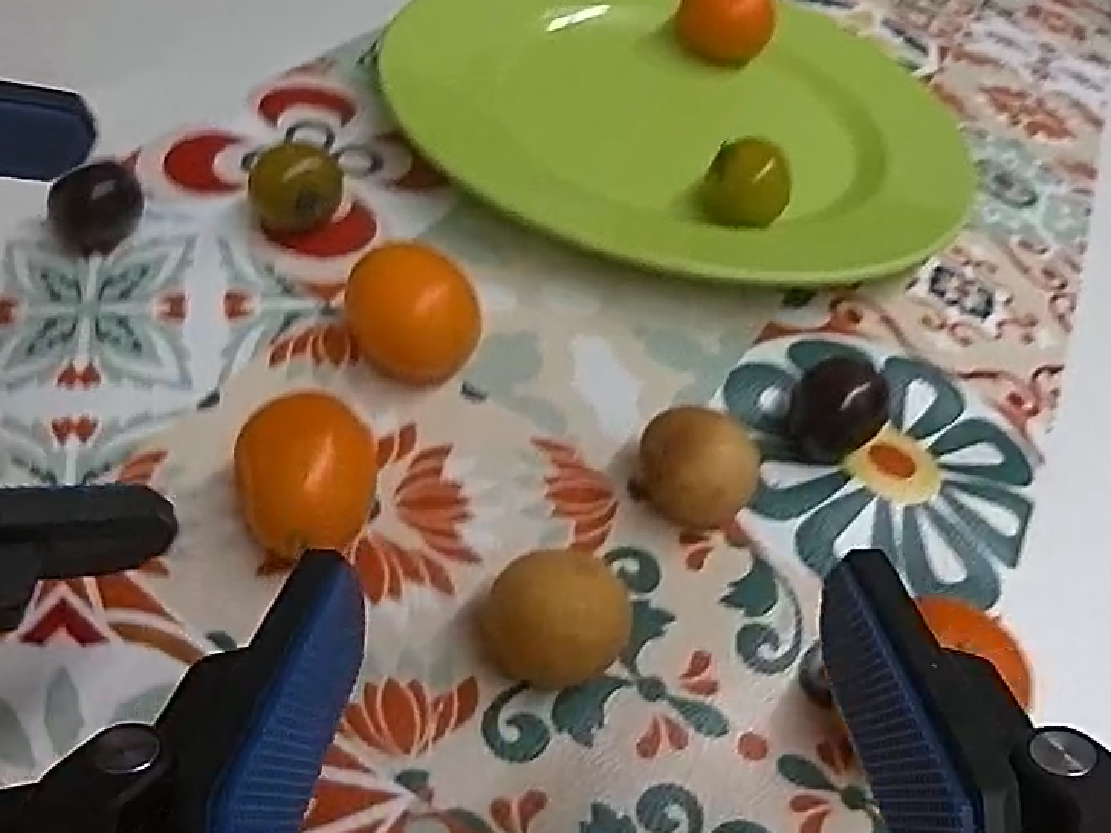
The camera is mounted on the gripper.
[request] If the robot picked up the green plate at <581, 87> and carried it over to the brown fruit at <558, 615>, would it move up or down in the image?
[reply] down
[request] The green plate at <581, 87> is staying where it is; to get the brown fruit at <558, 615> there, must it go farther from the camera or closer to it?
[reply] farther
[request] Considering only width, is the brown fruit at <558, 615> narrow enough to pass between fingers opened to 2 cm? Write 1 for yes and 0 for no.
[reply] 0
